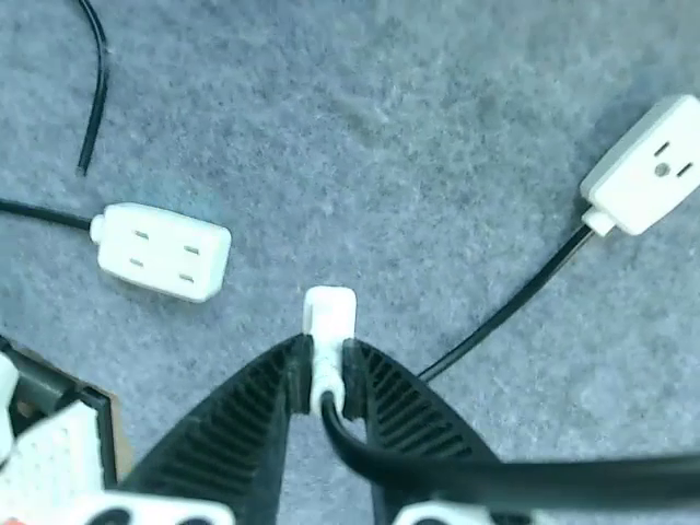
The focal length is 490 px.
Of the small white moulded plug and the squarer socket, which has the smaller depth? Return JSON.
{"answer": "small white moulded plug"}

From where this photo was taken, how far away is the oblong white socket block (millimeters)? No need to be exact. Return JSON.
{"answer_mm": 201}

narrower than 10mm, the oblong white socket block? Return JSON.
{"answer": false}

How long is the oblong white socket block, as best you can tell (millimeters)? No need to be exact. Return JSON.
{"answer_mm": 59}

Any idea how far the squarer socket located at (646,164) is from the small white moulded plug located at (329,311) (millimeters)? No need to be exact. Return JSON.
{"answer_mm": 134}

